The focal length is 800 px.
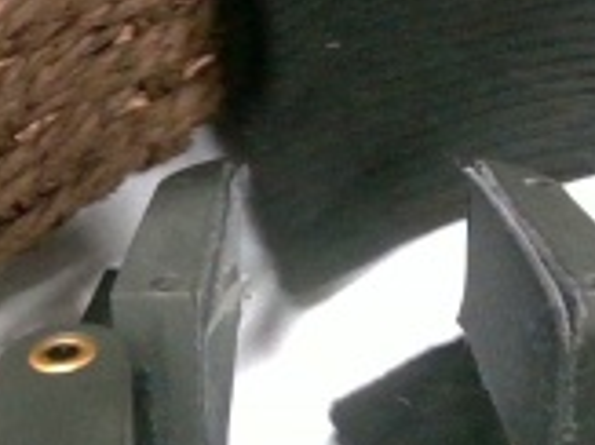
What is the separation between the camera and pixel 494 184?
9.2cm

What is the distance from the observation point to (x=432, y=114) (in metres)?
0.128

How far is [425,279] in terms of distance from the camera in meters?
0.129

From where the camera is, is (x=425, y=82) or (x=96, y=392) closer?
(x=96, y=392)

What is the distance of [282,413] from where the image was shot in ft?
0.390

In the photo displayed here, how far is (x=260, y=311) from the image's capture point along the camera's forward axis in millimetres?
125

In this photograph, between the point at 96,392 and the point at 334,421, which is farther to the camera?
the point at 334,421

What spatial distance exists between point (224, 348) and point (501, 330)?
0.029 m

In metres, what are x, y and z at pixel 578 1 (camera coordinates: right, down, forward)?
(0.047, -0.037, 0.132)

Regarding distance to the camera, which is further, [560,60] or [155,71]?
[560,60]

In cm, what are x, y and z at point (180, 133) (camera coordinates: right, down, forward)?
(-1.8, -1.4, 12.1)

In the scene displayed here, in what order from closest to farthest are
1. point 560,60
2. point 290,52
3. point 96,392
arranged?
point 96,392
point 290,52
point 560,60

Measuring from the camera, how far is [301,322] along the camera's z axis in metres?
0.124

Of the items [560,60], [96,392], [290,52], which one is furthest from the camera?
[560,60]

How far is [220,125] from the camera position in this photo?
0.396ft

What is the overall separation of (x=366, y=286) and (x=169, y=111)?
42 mm

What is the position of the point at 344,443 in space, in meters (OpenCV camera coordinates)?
(0.007, 0.032, 0.118)

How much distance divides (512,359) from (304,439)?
46 mm

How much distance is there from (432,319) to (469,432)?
18 mm

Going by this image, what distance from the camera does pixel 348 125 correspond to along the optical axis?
12.2 centimetres

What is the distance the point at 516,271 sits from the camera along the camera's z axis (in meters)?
0.081
